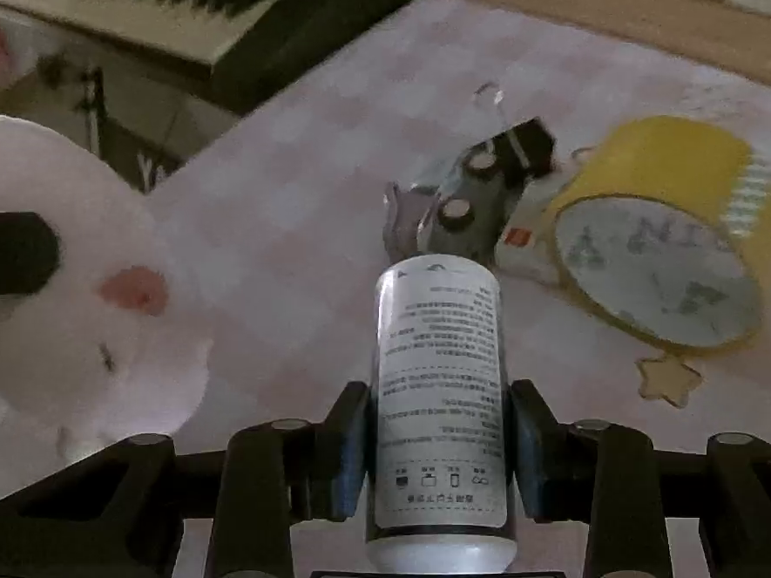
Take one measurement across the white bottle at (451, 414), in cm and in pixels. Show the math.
Actual size ≈ 2.5 cm
Edges: (375, 414), (503, 414)
Size in the image = 503 - 375 = 128 px
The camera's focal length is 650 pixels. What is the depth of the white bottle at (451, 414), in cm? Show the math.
Distance = focal length · actual size / size in the image = 650 · 2.5 / 128 = 12.7 cm
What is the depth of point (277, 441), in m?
0.088
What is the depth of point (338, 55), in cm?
43.9
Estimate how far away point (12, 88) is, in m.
2.052
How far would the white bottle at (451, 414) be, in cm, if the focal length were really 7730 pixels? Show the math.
Distance = focal length · actual size / size in the image = 7730 · 2.5 / 128 = 151.0 cm
